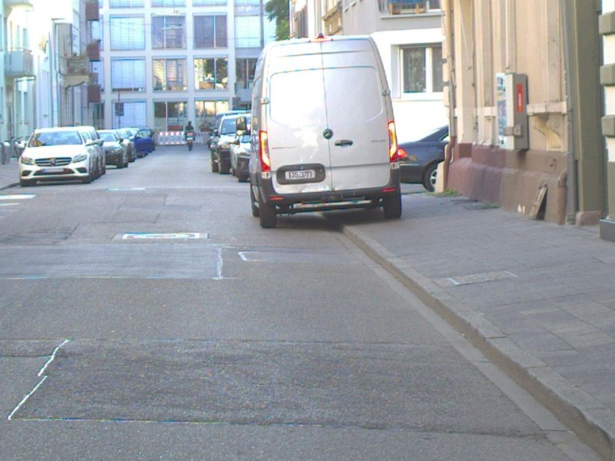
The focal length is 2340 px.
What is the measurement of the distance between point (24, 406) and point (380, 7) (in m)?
49.2

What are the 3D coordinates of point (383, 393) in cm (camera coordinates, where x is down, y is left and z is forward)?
(96, -45, 1395)

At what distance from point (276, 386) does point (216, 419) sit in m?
1.50

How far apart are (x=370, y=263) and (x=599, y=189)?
110 inches

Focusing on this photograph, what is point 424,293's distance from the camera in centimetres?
2225

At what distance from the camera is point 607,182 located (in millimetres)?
27181

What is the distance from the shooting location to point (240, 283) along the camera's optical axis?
2276 centimetres

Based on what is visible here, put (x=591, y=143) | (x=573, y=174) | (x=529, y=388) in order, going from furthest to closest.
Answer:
(x=573, y=174)
(x=591, y=143)
(x=529, y=388)

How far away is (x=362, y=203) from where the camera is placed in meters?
32.4

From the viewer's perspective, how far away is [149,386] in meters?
13.9

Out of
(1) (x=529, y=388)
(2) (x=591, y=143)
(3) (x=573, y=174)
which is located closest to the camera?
(1) (x=529, y=388)

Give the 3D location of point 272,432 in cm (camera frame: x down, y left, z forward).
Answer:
(103, 18, 1211)

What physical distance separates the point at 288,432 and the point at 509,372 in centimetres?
386

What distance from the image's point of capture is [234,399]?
1354 cm

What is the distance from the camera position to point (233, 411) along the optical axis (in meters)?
13.0

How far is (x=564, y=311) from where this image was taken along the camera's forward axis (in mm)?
18319

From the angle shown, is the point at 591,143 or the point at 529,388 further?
the point at 591,143

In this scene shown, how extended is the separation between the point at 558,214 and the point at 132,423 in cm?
1770

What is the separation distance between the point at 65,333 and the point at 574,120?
12.5m

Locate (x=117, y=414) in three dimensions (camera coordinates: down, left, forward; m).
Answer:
(0.99, 1.02, 12.67)

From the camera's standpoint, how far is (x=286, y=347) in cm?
1675
